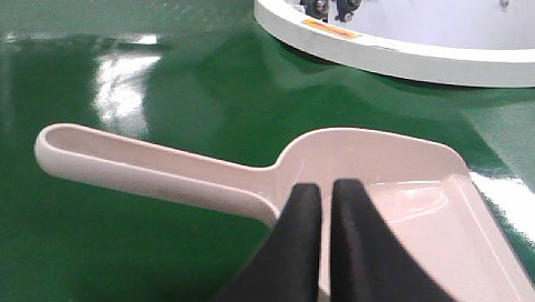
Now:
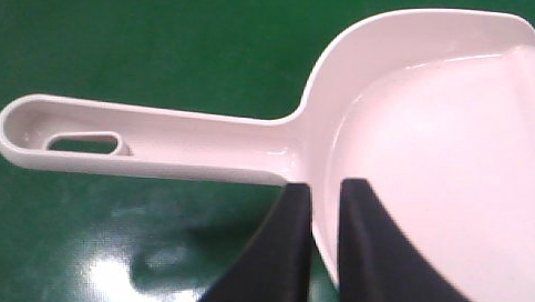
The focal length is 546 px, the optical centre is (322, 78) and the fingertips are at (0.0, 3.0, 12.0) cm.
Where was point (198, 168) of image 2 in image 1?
[191, 185]
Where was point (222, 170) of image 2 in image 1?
[209, 189]
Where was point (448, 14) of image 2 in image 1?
[393, 138]
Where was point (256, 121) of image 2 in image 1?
[239, 166]
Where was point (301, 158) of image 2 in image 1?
[276, 201]
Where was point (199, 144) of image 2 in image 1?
[193, 177]
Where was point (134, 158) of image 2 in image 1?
[143, 169]
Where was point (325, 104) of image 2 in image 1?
[296, 174]
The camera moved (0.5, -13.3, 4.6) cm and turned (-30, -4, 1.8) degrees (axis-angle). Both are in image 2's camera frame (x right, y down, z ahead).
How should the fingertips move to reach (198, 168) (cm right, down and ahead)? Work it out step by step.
Same point in image 1: (191, 185)
Lens distortion: small
Without the rotation = (191, 185) rotated by (30, 4, -1.8) degrees = (226, -105)
Parallax in y = -105 - 168 = -273 px
Pixels from centre = -105 - 78 = -183 px
Depth = (focal length × move down - pixels from centre × move ahead) / parallax = (546 × (-13.3) - (-183) × 4.6) / (-273) = (-7261.8 - (-841.8)) / (-273) = -6420 / (-273) = 23.5 cm
Right of the camera = (x - centre x) × depth / focal length = (198 - 322) × 23.5 / 546 = -5.3 cm
Down from the camera = (y - centre y) × depth / focal length = (168 - 78) × 23.5 / 546 = 3.9 cm
Offset = (right, down, depth) - fingertips = (-5.3, 3.9, 23.5) - (0.0, 3.0, 12.0) = (-5.3, 0.9, 11.5) cm
Between the fingers? no
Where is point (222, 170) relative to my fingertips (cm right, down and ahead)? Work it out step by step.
Same point in image 1: (209, 189)
Lens distortion: small
Without the rotation = (209, 189) rotated by (30, 4, -1.8) degrees = (245, -101)
Parallax in y = -101 - 170 = -271 px
Pixels from centre = -101 - 78 = -179 px
Depth = (focal length × move down - pixels from centre × move ahead) / parallax = (546 × (-13.3) - (-179) × 4.6) / (-271) = (-7261.8 - (-823.4)) / (-271) = -6438.4 / (-271) = 23.8 cm
Right of the camera = (x - centre x) × depth / focal length = (222 - 322) × 23.8 / 546 = -4.4 cm
Down from the camera = (y - centre y) × depth / focal length = (170 - 78) × 23.8 / 546 = 4.0 cm
Offset = (right, down, depth) - fingertips = (-4.4, 4.0, 23.8) - (0.0, 3.0, 12.0) = (-4.4, 1.0, 11.8) cm
Between the fingers? no
